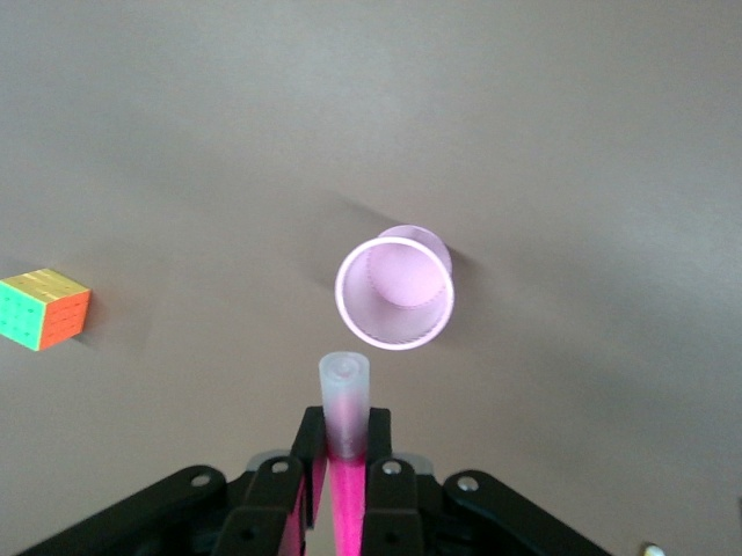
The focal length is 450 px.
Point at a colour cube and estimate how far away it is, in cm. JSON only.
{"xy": [43, 307], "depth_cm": 45.6}
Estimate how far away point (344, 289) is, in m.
0.36
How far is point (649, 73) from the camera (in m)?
0.35
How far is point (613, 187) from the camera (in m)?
0.38
